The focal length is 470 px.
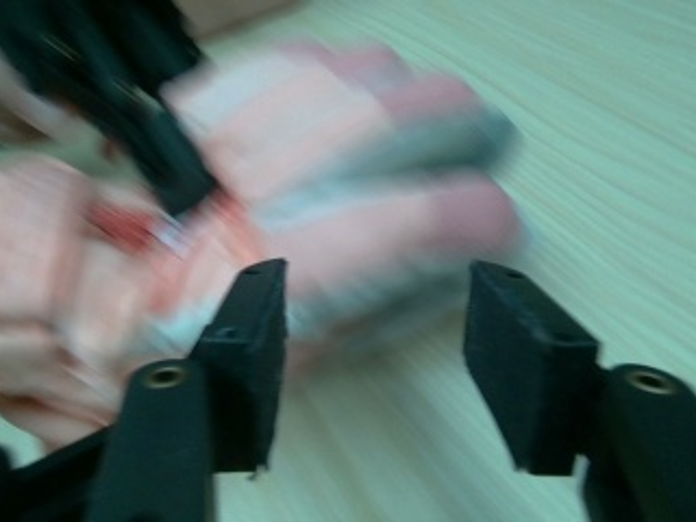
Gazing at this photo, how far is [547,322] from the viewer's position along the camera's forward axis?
76 mm

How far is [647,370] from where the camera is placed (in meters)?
0.072

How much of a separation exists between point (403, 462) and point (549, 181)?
16.3 centimetres

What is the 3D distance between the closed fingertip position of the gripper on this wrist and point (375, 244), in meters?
0.033

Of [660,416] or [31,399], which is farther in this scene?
[31,399]

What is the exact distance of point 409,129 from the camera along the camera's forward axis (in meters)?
0.152

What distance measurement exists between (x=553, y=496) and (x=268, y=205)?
13.9 cm

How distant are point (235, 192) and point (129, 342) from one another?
0.191ft

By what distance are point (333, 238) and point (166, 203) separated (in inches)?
2.57

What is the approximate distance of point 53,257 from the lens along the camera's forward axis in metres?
0.145

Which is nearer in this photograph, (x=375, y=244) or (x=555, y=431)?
(x=555, y=431)

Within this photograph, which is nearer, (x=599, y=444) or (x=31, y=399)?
(x=599, y=444)

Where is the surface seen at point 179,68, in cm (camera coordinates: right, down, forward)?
(-6.8, -7.7, 18.6)

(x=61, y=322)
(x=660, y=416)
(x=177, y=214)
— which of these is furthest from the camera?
(x=177, y=214)

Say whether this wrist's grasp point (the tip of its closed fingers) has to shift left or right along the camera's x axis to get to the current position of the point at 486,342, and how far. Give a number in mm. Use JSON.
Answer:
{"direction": "right", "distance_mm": 22}

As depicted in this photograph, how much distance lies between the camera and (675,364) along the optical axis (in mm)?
191

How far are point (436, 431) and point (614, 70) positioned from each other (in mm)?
262

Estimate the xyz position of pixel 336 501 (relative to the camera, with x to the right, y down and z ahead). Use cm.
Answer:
(-0.4, 8.5, 16.6)

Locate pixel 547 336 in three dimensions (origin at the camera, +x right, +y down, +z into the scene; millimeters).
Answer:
(30, 11, 73)

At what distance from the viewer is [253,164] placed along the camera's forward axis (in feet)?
0.512

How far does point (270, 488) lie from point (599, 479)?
0.130m

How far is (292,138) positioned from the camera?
156 millimetres

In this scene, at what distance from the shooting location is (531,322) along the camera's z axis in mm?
77

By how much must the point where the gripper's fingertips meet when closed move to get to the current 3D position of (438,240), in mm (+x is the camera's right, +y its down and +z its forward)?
(23, -13, 35)

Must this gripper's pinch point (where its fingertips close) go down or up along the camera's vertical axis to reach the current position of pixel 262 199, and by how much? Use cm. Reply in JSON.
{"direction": "up", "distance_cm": 2.6}

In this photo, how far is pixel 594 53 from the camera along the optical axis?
318 millimetres

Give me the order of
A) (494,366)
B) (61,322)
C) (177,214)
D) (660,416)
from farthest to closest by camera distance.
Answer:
1. (177,214)
2. (61,322)
3. (494,366)
4. (660,416)
